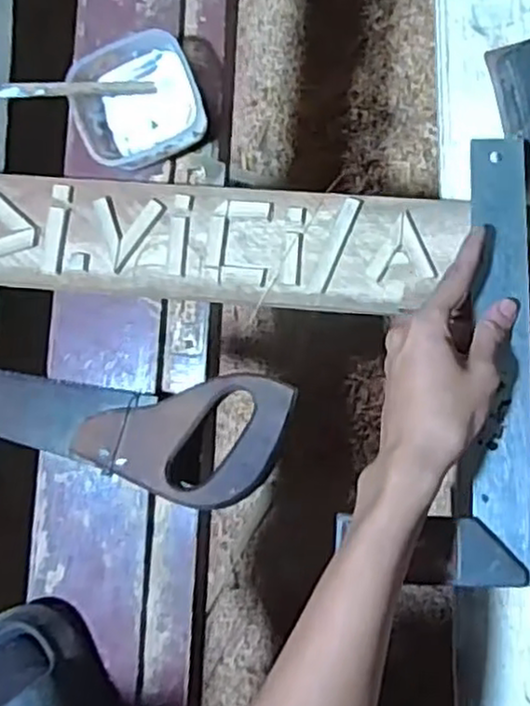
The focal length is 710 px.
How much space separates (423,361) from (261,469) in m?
0.167

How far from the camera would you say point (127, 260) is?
0.559 metres

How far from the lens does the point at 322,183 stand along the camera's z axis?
1014 mm

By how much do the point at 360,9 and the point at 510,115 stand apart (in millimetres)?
649

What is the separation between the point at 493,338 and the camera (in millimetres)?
444

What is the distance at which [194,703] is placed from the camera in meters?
0.599

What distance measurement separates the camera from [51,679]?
54.7 centimetres

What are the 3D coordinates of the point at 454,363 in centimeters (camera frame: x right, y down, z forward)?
(11.7, 0.5, 42.3)

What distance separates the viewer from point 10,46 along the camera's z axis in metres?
0.675

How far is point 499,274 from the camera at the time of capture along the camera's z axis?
472 mm

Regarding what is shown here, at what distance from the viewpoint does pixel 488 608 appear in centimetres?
53.0

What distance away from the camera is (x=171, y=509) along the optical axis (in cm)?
59.4

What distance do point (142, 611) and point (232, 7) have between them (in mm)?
495

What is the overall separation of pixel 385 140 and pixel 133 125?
480 mm

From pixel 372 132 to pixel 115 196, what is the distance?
53.2cm

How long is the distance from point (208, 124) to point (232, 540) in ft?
2.198

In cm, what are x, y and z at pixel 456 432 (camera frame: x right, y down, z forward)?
(11.3, 4.4, 40.8)

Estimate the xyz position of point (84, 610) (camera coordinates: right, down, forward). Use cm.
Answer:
(-12.6, 18.5, 59.1)
